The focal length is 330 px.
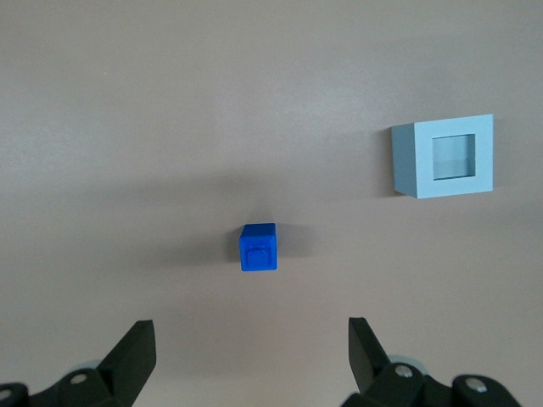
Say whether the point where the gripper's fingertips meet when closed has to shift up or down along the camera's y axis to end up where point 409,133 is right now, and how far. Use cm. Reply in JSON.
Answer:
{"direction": "up", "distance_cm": 13.9}

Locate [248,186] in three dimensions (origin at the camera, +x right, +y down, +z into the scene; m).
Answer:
(-0.039, -0.025, 0.470)

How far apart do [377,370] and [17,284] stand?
1.925 ft

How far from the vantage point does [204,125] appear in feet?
1.49

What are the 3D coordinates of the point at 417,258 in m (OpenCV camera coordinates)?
(0.213, 0.081, 0.487)

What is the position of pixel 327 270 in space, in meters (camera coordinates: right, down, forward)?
(0.079, 0.100, 0.491)

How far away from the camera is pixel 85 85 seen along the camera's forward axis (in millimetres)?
446

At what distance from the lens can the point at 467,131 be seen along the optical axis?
377 millimetres

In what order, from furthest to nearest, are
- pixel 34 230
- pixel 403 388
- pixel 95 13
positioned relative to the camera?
1. pixel 34 230
2. pixel 95 13
3. pixel 403 388

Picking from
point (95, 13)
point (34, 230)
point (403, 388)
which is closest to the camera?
point (403, 388)

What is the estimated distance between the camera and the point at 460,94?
44.6cm

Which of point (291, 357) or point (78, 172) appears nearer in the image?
point (78, 172)

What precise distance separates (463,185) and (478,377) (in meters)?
0.35

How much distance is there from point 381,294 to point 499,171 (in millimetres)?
246

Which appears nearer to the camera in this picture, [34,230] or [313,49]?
[313,49]

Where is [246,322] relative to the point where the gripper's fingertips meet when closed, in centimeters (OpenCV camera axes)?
(-3.5, 13.1, 35.1)

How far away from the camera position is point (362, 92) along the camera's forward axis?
44.7 centimetres

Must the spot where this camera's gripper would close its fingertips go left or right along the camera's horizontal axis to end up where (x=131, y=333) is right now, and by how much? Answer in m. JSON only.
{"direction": "left", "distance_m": 0.048}

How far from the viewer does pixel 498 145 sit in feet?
1.50

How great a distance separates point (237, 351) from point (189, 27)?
1.573ft

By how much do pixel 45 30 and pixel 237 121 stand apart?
28.2 centimetres

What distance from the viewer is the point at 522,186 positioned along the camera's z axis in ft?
1.53

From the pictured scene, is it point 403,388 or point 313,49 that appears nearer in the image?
point 403,388

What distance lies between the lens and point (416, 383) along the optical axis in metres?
0.09

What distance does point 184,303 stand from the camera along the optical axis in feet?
1.65

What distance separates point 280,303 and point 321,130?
0.870 feet

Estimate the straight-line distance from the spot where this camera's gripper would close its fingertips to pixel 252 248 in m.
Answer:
0.26
